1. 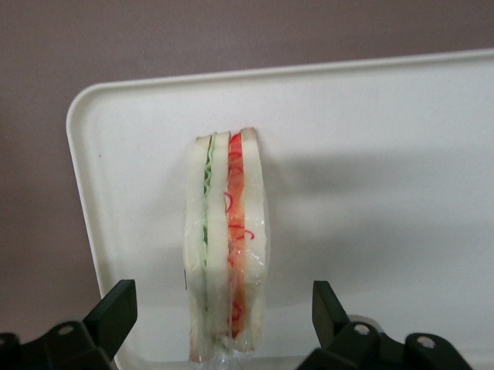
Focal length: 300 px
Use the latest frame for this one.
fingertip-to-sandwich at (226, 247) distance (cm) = 2.0
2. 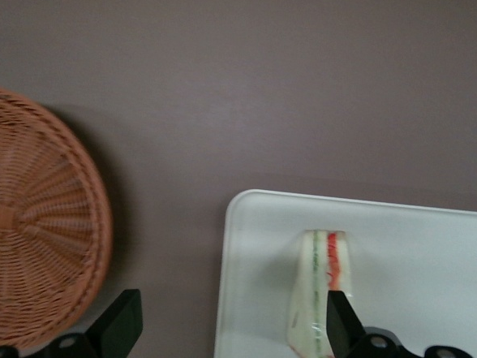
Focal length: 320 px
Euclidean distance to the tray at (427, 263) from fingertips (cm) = 30.2
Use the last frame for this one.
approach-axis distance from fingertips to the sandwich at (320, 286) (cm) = 15.1
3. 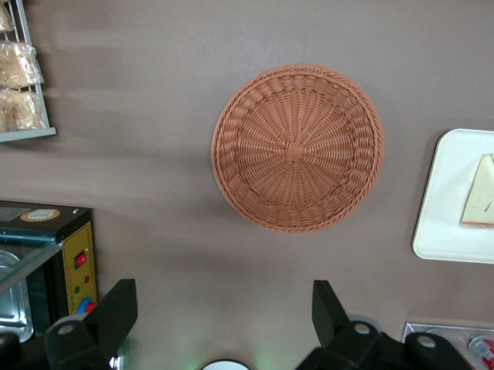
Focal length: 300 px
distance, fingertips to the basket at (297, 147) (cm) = 41.5
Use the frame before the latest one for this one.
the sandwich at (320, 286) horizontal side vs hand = right
